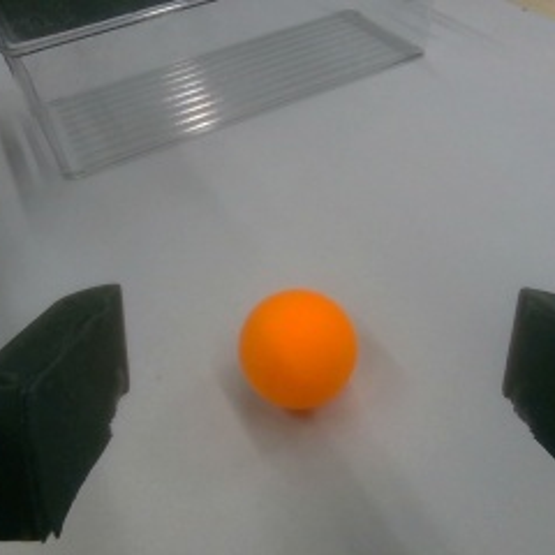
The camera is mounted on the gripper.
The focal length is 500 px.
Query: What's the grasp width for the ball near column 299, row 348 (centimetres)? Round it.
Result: approximately 4 centimetres
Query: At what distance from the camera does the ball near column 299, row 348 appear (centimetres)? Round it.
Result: approximately 16 centimetres
